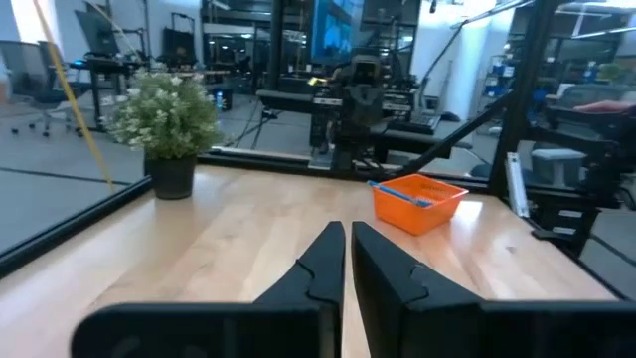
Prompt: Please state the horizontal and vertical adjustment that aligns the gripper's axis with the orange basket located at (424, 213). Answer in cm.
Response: 15.4 to the right / 16.6 down

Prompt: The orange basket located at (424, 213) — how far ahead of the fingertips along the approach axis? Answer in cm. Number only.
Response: 36.8

